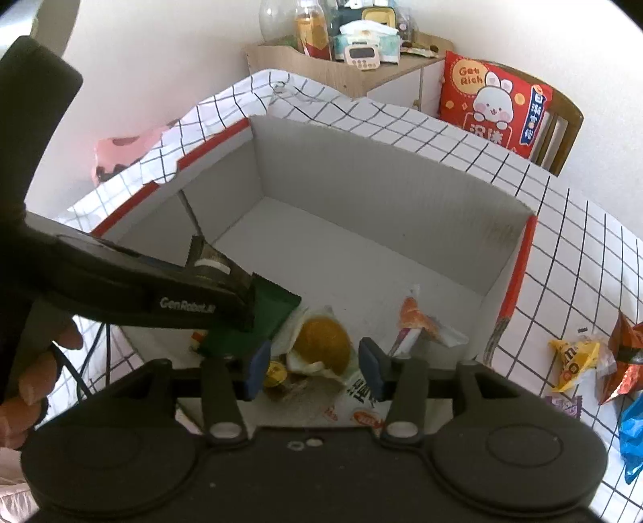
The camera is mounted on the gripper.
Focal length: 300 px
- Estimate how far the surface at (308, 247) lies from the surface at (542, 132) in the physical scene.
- About 0.888 m
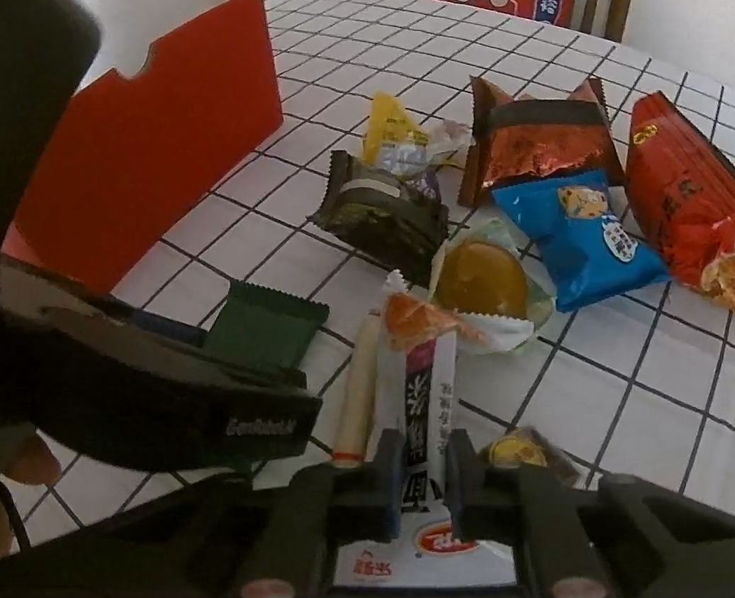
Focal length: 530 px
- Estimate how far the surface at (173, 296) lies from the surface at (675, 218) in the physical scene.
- About 0.245 m
